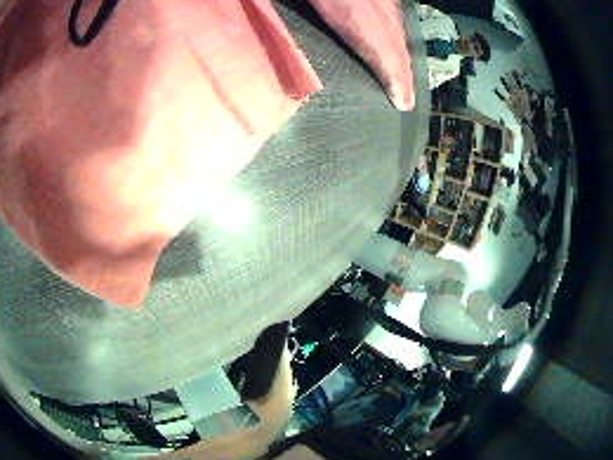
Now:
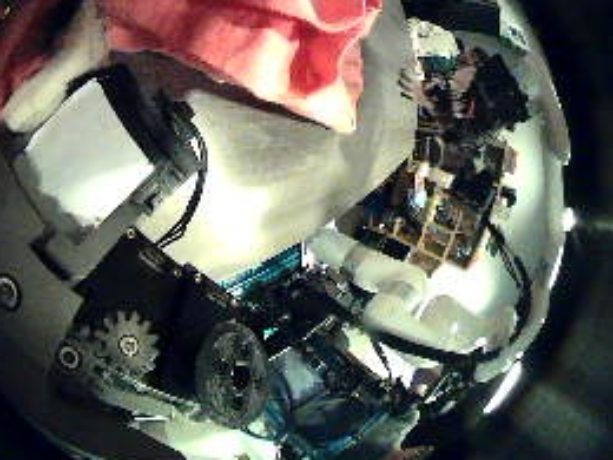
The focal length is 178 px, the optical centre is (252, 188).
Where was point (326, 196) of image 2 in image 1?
[381, 200]
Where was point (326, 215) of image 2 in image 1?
[379, 220]
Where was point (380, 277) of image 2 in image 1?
[430, 277]
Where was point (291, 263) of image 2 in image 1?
hidden
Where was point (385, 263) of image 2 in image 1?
[430, 262]
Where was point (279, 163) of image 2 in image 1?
[358, 170]
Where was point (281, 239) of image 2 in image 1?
[344, 264]
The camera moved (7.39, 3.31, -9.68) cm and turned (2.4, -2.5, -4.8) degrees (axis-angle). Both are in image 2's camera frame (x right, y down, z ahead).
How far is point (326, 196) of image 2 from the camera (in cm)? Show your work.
Match in image 1: (381, 200)
Lens distortion: too large to triangulate
Depth ≈ 32.9 cm
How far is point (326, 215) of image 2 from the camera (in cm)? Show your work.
Match in image 1: (379, 220)
Lens distortion: too large to triangulate
Depth ≈ 34.7 cm
